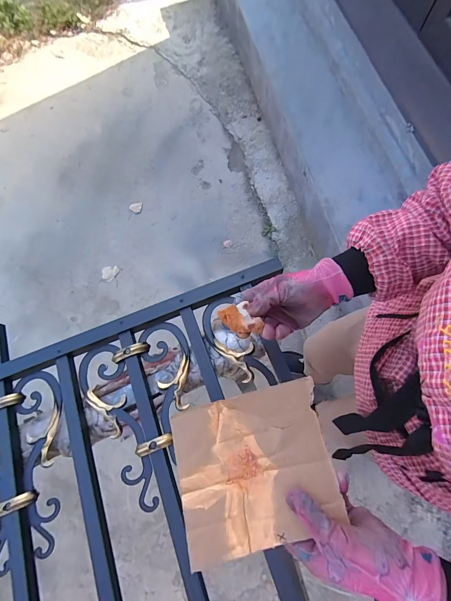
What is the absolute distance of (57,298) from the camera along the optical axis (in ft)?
4.635

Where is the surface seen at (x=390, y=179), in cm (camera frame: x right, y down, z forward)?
(67.9, -49.8, 118.7)

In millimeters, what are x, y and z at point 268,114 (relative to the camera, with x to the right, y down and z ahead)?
(238, -1038, 1611)

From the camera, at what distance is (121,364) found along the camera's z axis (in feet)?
1.930

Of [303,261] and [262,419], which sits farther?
[303,261]

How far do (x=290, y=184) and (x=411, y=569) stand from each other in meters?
1.532

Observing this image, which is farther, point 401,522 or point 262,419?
point 401,522

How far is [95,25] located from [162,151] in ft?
3.922

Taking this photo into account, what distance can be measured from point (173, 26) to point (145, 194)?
1266 mm

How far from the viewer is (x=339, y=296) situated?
37.4cm

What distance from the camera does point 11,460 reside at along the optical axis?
0.543 m

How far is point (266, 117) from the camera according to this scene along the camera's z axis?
1.624m

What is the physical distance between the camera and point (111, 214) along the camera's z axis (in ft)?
5.039

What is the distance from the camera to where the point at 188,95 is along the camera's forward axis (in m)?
1.722

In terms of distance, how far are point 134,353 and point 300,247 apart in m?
1.064

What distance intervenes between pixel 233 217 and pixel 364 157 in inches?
25.31

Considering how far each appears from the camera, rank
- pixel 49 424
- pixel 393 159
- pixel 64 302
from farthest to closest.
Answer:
1. pixel 64 302
2. pixel 393 159
3. pixel 49 424

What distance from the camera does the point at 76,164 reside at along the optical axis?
5.349ft

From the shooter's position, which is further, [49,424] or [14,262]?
[14,262]

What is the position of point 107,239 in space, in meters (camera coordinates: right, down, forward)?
(-0.613, -0.315, 1.497)

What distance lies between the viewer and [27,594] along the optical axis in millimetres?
474

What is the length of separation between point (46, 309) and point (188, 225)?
31.81 inches

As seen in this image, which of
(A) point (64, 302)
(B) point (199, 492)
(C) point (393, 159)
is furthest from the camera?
(A) point (64, 302)
